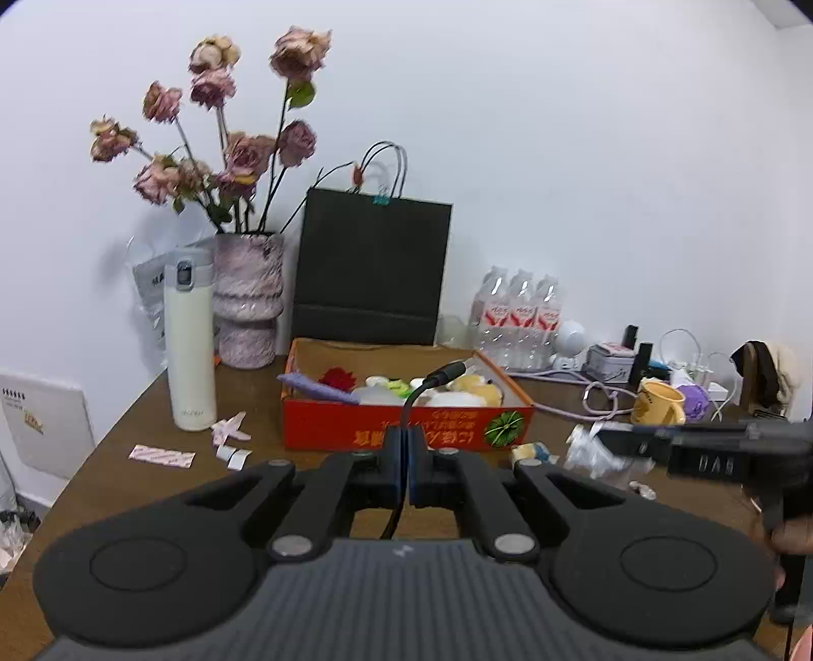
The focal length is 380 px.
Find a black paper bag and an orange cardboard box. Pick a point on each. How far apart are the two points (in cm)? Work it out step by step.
Black paper bag: at (371, 256), depth ≈ 63.6 cm
Orange cardboard box: at (311, 425), depth ≈ 43.6 cm
Gap in the image plane ≈ 25.1 cm
Depth gap = 63.6 - 43.6 = 20.0 cm
Straight-line distance = √(gap in the image plane² + depth gap²) = √(25.1² + 20.0²) = 32.1 cm
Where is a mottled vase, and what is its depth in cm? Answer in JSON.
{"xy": [247, 297], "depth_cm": 59.9}
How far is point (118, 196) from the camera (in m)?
0.594
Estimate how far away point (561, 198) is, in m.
0.755
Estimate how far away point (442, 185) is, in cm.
71.4
